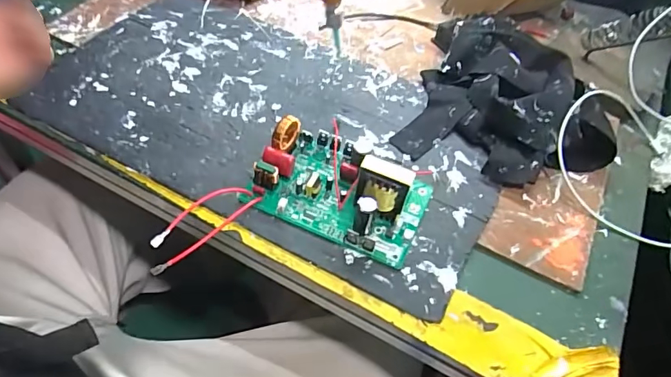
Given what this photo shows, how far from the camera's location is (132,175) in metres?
0.42

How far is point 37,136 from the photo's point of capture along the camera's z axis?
1.543 feet

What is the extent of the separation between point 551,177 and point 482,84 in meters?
0.12

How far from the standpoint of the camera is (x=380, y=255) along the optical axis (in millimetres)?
386

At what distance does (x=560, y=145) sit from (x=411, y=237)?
178mm

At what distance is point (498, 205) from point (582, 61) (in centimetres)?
24.4

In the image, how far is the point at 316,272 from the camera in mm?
378

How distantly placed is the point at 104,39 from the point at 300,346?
0.40 m

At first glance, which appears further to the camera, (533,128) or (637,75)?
(637,75)

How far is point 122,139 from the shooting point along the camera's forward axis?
44.1 cm

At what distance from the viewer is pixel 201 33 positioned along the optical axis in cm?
54.1

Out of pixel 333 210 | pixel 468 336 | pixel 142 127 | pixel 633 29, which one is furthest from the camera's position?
pixel 633 29

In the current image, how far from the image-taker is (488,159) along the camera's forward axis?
0.44 meters

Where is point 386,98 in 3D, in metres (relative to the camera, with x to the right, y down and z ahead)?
(0.055, -0.096, 0.501)

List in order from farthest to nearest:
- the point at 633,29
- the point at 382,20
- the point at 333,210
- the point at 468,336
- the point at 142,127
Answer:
the point at 382,20
the point at 633,29
the point at 142,127
the point at 333,210
the point at 468,336

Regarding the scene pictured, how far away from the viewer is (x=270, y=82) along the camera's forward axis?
0.50m

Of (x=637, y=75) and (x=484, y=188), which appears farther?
(x=637, y=75)

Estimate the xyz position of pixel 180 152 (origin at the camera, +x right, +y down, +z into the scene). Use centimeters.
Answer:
(-14.5, -3.3, 43.7)

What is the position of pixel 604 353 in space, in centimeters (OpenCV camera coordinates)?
(20.4, 12.5, 35.6)

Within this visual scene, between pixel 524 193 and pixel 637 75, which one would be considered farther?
pixel 637 75

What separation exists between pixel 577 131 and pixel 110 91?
1.532 feet

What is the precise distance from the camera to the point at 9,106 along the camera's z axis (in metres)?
0.46

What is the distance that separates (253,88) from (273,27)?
0.11m
